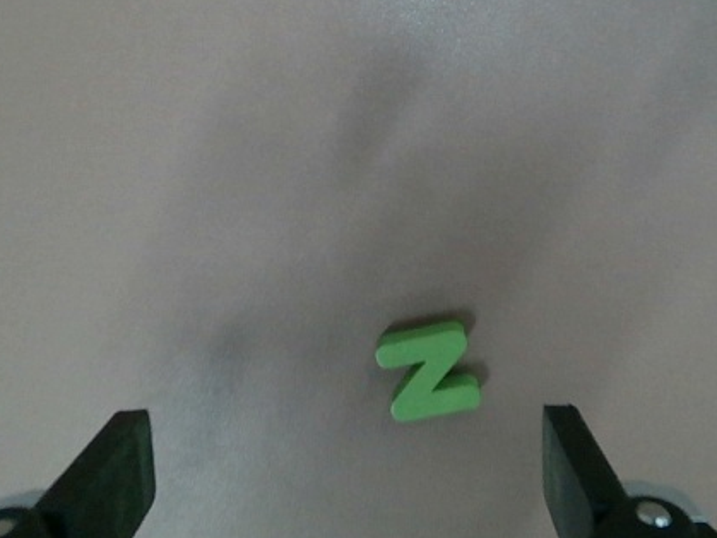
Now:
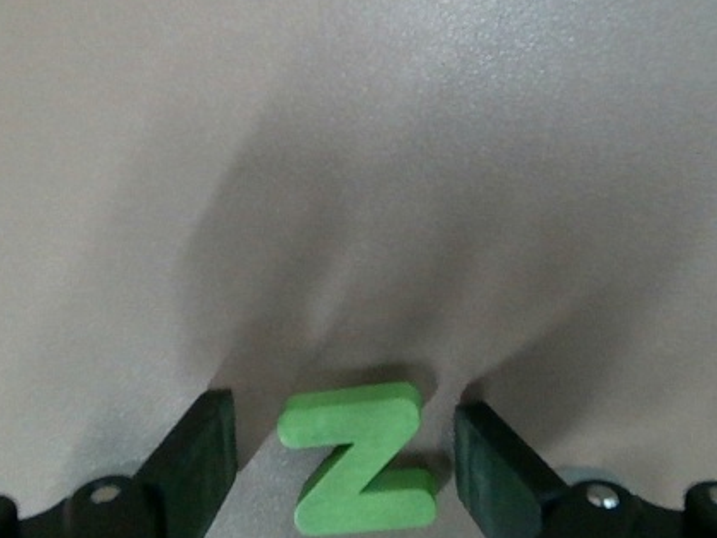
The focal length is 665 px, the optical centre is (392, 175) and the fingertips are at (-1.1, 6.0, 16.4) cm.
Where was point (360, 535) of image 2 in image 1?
[435, 417]
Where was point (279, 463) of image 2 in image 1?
[378, 377]
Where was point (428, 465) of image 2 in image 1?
[474, 371]
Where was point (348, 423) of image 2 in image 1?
[421, 349]
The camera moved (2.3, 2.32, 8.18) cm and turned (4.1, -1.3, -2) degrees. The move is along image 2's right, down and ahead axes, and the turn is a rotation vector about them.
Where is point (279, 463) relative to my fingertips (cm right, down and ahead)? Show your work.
In image 1: (378, 377)
Lens distortion: small
Corrected for the turn = (378, 377) rotated by (-4.1, 1.3, 2) degrees = (385, 430)
Parallax in x = 385 - 279 = 106 px
Pixels from centre = 385 - 392 = -7 px
Depth = (focal length * move right - pixels from centre * move ahead) / parallax = (665 * 2.3 - (-7) * 8.18) / 106 = (1529.5 - (-57.26)) / 106 = 1586.76 / 106 = 15.0 cm
Right of the camera = (x - centre x) * depth / focal length = (279 - 392) * 15.0 / 665 = -2.5 cm
Down from the camera = (y - centre y) * depth / focal length = (463 - 175) * 15.0 / 665 = 6.5 cm
From the fingertips = (right, down, depth) - fingertips = (-2.5, 6.5, 15.0) - (-1.1, 6.0, 16.4) = (-1.4, 0.5, -1.4) cm
Between the fingers? yes
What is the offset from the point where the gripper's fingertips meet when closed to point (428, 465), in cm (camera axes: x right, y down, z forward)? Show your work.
In image 1: (474, 371)
Lens distortion: small
Corrected for the turn = (474, 371) rotated by (-4.1, 1.3, 2) degrees = (484, 428)
Parallax in x = 484 - 428 = 56 px
Pixels from centre = 484 - 392 = 92 px
Depth = (focal length * move right - pixels from centre * move ahead) / parallax = (665 * 2.3 - 92 * 8.18) / 56 = (1529.5 - 752.56) / 56 = 776.94 / 56 = 13.9 cm
Right of the camera = (x - centre x) * depth / focal length = (428 - 392) * 13.9 / 665 = 0.8 cm
Down from the camera = (y - centre y) * depth / focal length = (465 - 175) * 13.9 / 665 = 6.1 cm
From the fingertips = (right, down, depth) - fingertips = (0.8, 6.1, 13.9) - (-1.1, 6.0, 16.4) = (1.9, 0.1, -2.5) cm
Between the fingers? yes
